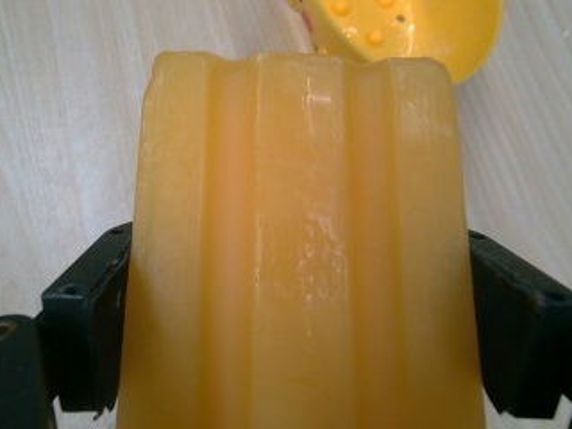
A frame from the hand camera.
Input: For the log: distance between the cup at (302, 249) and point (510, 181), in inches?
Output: A straight line from the cup at (302, 249) to point (510, 181) would be 6.4 in long.
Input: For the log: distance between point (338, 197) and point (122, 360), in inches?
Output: A straight line from point (338, 197) to point (122, 360) would be 2.1 in long.
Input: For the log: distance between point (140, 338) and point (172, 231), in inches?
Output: A straight line from point (140, 338) to point (172, 231) would be 0.8 in long.
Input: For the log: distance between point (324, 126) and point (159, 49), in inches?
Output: A straight line from point (324, 126) to point (159, 49) would be 5.7 in long.
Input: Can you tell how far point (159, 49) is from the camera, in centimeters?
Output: Looking through the camera, point (159, 49) is about 19.1 cm away.
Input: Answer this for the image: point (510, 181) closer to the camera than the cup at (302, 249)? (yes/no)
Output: no
